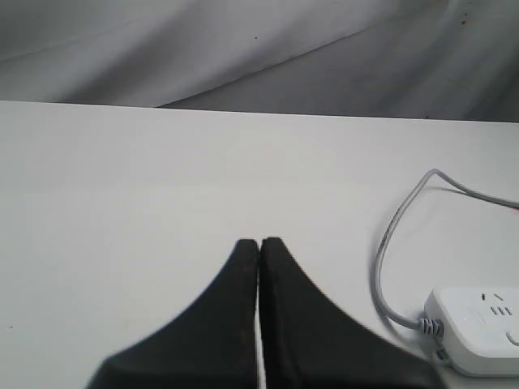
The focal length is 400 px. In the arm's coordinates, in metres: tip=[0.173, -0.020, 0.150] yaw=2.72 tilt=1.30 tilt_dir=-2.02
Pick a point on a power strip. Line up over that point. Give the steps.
Power strip: at (478, 340)
Going straight down, the gripper lands: below the picture
Error right in the picture ≈ 0.176 m
Error up in the picture ≈ 0.089 m
Picture right, in the arm's axes = (cos(yaw), sin(yaw)) = (cos(2.72), sin(2.72)) = (-0.912, 0.409)
Picture up, in the arm's axes = (-sin(yaw), cos(yaw)) = (-0.409, -0.912)
Move = error right * picture right + error up * picture up = 0.176 * (-0.912, 0.409) + 0.089 * (-0.409, -0.912) = (-0.197, -0.009) m
Goal = tip + move = (0.173, -0.020) + (-0.197, -0.009) = (-0.024, -0.029) m
Distance to move = sqrt((-0.197)^2 + (-0.009)^2) = 0.197 m
Lined up to begin with (within 0.02 m)? 0.197 >= 0.02, so no
